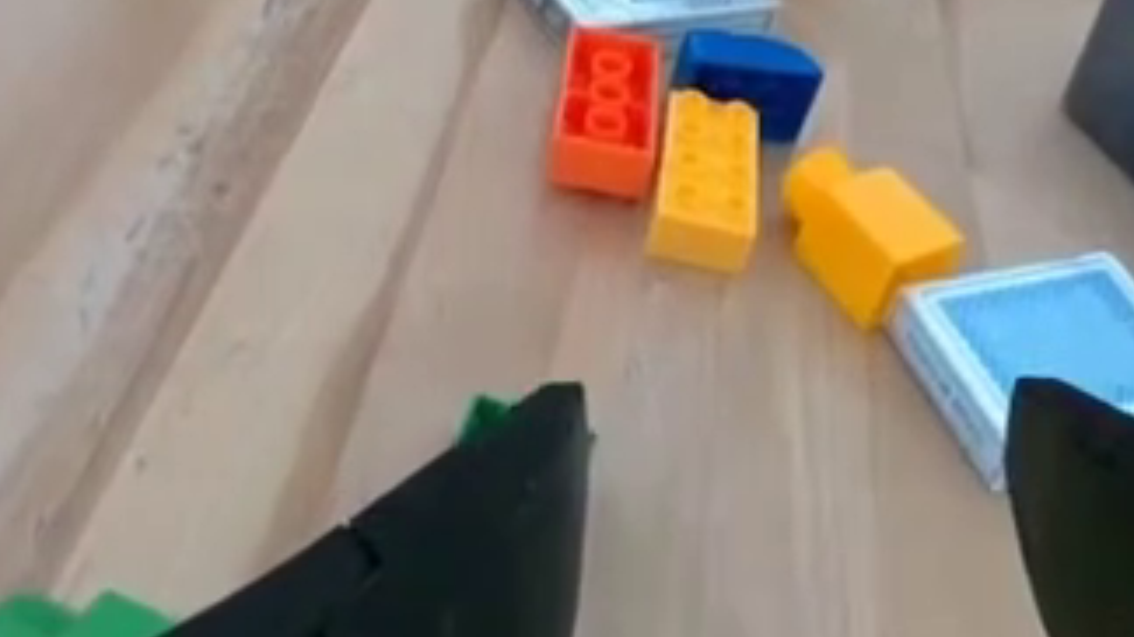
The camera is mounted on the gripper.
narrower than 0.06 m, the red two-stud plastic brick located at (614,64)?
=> yes
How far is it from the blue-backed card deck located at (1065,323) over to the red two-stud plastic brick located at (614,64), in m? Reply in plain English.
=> Taking depth into account, the blue-backed card deck located at (1065,323) and the red two-stud plastic brick located at (614,64) are 0.17 m apart.
